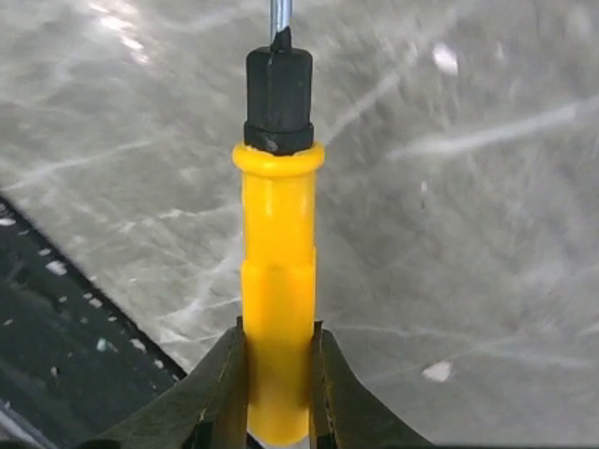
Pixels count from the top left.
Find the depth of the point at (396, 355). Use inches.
7.9 in
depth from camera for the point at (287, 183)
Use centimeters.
11.5 cm
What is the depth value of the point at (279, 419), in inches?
5.2 in
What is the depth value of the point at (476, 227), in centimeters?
18.5 cm
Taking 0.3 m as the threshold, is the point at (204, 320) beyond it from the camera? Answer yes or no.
no
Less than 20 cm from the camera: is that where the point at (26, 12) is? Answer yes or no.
yes
